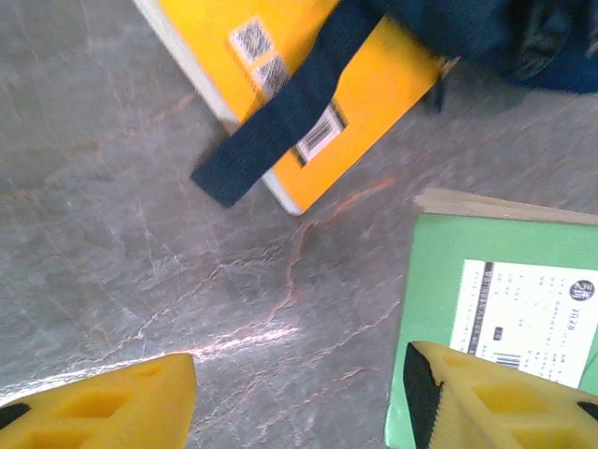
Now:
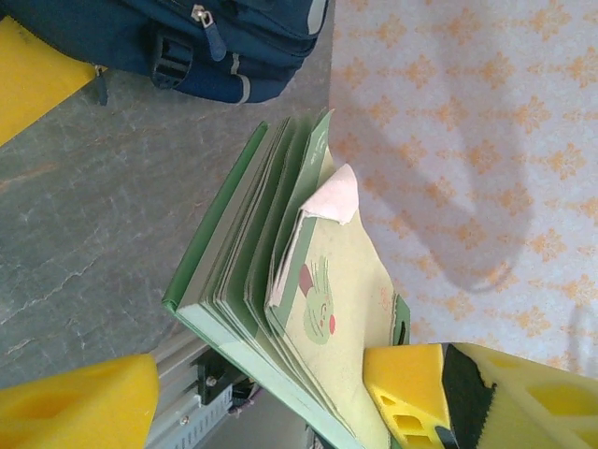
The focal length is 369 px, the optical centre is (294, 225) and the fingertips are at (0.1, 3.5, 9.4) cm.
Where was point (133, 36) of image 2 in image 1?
[507, 9]
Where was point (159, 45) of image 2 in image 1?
[533, 16]
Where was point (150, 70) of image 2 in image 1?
[516, 53]
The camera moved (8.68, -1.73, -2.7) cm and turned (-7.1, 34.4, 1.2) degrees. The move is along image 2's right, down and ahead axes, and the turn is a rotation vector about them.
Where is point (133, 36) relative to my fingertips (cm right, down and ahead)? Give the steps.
In image 1: (507, 9)
Lens distortion: small
With the camera's turn undone = (507, 9) rotated by (7.1, -34.4, -1.2) degrees = (267, -24)
Parallax in x = 267 − 133 = 134 px
Pixels from centre = 267 − 294 = -27 px
Depth = (focal length × move right − pixels from centre × move ahead) / parallax = (369 × 8.68 − (-27) × (-2.7)) / 134 = (3202.92 − 72.9) / 134 = 3130.02 / 134 = 23.4 cm
Right of the camera ≈ -10.4 cm
Down from the camera ≈ -12.2 cm
Offset = (right, down, depth) − fingertips = (-10.4, -12.2, 23.4) − (0.1, 3.5, 9.4) = (-10.5, -15.7, 14.0) cm
If I closed now, would that point be between the fingertips? no
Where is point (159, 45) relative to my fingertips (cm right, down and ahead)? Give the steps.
In image 1: (533, 16)
Lens distortion: small
With the camera's turn undone = (533, 16) rotated by (7.1, -34.4, -1.2) degrees = (287, -10)
Parallax in x = 287 − 159 = 128 px
Pixels from centre = 287 − 294 = -7 px
Depth = (focal length × move right − pixels from centre × move ahead) / parallax = (369 × 8.68 − (-7) × (-2.7)) / 128 = (3202.92 − 18.9) / 128 = 3184.02 / 128 = 24.9 cm
Right of the camera ≈ -9.2 cm
Down from the camera ≈ -12.2 cm
Offset = (right, down, depth) − fingertips = (-9.2, -12.2, 24.9) − (0.1, 3.5, 9.4) = (-9.3, -15.7, 15.5) cm
If I closed now, would that point be between the fingertips? no
